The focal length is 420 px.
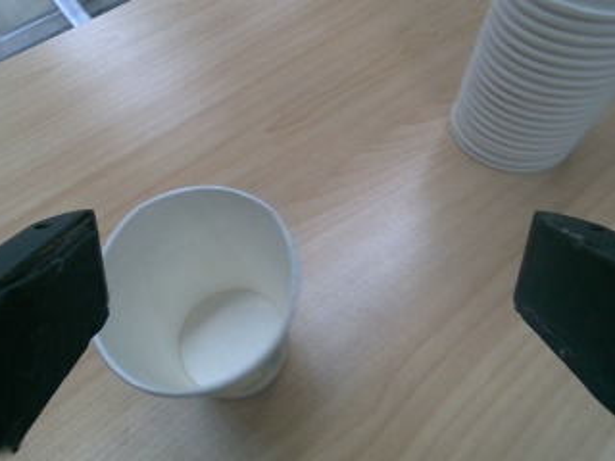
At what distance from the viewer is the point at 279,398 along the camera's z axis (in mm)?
191

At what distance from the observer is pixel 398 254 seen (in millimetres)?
226

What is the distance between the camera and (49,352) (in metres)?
0.069

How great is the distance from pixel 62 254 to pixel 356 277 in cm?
16.3

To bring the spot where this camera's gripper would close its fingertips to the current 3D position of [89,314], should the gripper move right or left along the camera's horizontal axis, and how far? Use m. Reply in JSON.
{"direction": "left", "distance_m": 0.048}

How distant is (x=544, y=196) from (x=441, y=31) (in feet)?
0.511

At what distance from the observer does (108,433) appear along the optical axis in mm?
184

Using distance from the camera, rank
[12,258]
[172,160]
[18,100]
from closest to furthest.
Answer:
1. [12,258]
2. [172,160]
3. [18,100]

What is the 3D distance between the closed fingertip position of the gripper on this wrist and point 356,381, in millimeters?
108

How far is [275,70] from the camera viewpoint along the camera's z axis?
0.305 metres

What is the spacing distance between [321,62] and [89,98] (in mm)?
173

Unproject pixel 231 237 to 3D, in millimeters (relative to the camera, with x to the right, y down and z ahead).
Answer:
(-33, 3, 179)

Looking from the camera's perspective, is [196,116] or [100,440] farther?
[196,116]

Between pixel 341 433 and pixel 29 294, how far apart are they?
0.505 ft

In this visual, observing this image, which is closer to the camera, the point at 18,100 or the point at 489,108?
the point at 489,108

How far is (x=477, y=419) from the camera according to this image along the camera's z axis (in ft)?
0.605

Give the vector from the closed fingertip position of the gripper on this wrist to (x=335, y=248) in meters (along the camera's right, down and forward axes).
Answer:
(0.011, 0.008, 0.117)

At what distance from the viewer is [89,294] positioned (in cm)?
8.2

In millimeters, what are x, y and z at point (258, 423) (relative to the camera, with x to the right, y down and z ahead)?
(-22, 87, 185)

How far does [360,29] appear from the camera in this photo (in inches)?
12.76

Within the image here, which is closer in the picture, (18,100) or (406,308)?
(406,308)

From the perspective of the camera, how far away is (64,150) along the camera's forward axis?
0.273m

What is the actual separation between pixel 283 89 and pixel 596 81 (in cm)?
18.1

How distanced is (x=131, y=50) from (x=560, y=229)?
0.337m

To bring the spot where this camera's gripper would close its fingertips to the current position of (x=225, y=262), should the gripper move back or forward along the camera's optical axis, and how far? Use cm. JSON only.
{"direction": "forward", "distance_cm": 8.5}

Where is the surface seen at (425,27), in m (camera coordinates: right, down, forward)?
(0.089, -0.154, 0.321)

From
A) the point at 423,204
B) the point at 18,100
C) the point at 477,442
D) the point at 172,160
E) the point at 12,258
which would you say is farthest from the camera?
the point at 18,100
